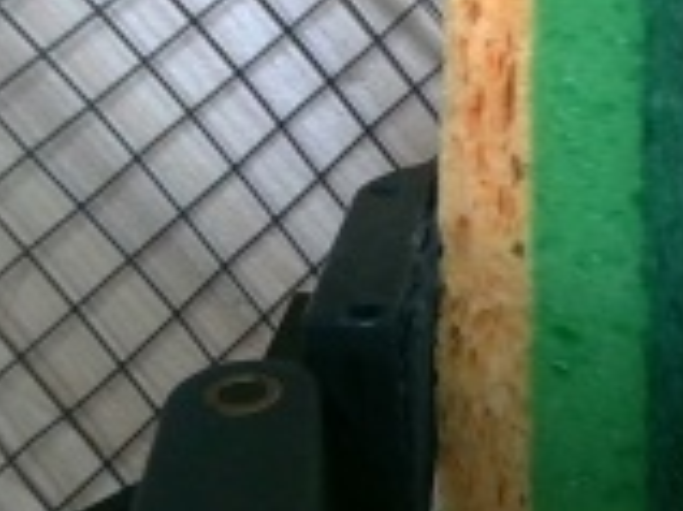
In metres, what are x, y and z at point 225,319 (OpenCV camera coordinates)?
(-0.021, 0.012, 0.186)

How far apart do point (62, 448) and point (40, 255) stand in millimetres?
36

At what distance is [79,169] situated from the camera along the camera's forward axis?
187mm

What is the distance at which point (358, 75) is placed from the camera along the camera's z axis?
0.612ft

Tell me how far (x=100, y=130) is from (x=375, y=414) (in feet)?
0.416

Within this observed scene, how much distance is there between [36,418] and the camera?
18.5 cm

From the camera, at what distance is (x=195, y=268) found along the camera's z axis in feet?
0.610

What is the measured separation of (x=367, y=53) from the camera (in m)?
0.187

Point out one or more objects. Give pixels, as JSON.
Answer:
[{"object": "sponge", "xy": [573, 53]}]

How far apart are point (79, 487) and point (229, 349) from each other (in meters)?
0.035

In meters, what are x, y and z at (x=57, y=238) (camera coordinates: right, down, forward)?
(-0.051, -0.004, 0.186)

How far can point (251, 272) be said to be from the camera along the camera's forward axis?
0.186m

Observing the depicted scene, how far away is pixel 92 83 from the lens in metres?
0.187

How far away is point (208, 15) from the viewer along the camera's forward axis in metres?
0.187
